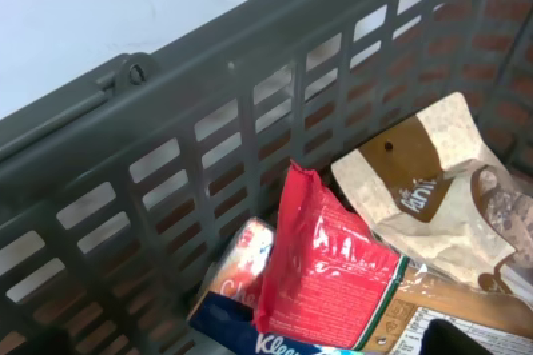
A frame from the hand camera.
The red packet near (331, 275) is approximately 7 cm in width.
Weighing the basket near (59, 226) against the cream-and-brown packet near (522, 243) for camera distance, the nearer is the basket.
